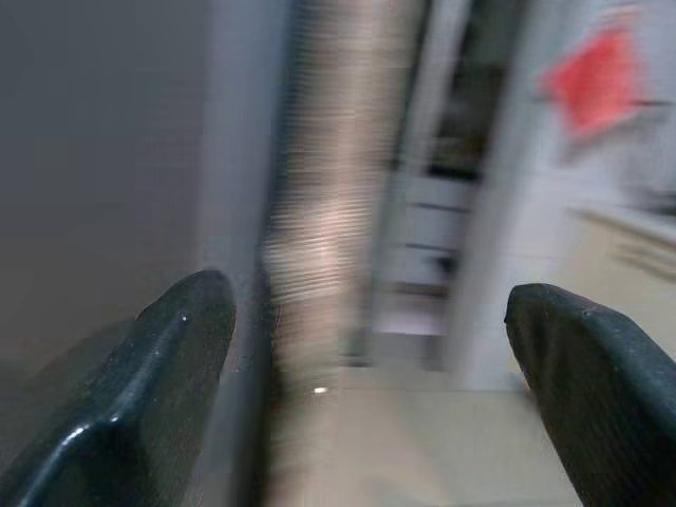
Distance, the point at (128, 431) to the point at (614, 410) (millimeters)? 71
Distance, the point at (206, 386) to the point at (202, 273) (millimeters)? 26
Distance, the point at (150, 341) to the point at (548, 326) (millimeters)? 72
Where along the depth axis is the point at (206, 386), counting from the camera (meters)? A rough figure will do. 0.08
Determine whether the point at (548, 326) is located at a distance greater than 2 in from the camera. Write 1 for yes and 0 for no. 1
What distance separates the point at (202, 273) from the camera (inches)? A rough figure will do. 4
